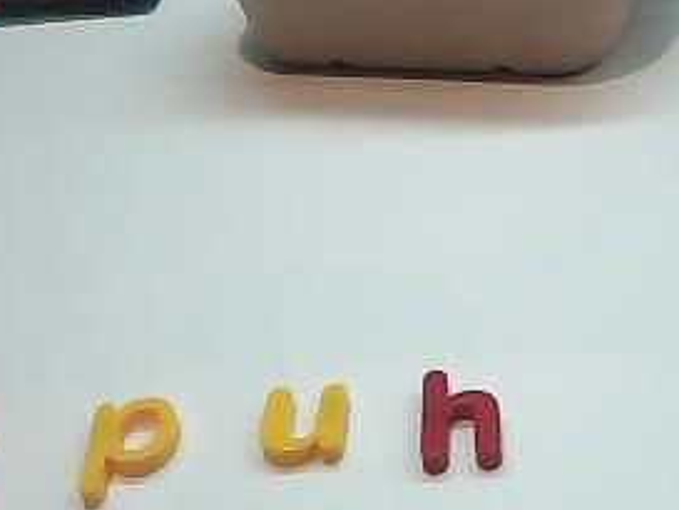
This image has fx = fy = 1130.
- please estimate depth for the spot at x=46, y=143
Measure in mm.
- Around 458 mm.
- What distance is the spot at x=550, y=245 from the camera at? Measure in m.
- I'd say 0.351 m.
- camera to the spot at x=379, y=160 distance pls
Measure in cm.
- It's 40.8 cm away.
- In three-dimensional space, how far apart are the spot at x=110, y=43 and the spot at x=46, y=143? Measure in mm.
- The distance is about 84 mm.
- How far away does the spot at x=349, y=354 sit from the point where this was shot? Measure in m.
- Roughly 0.326 m.
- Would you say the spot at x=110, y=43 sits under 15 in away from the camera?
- No
